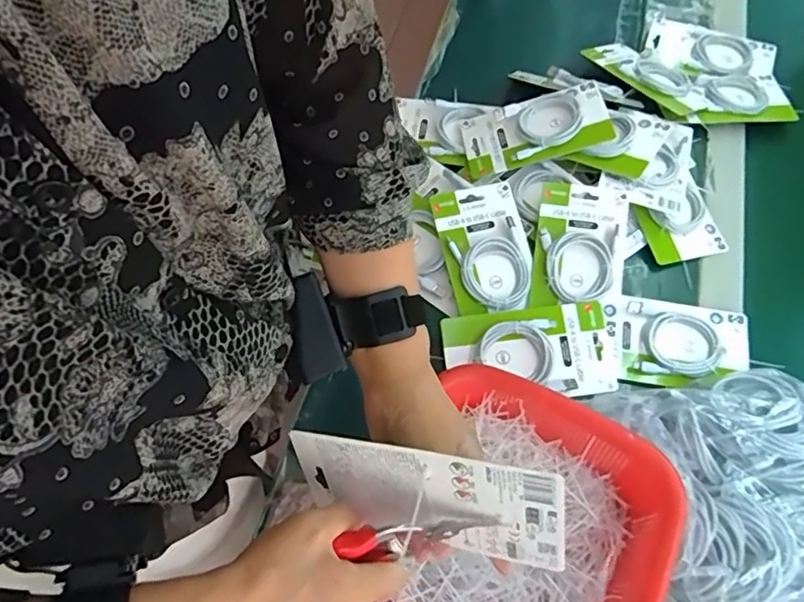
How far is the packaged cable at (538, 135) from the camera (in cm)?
73.7
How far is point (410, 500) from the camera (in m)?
0.371
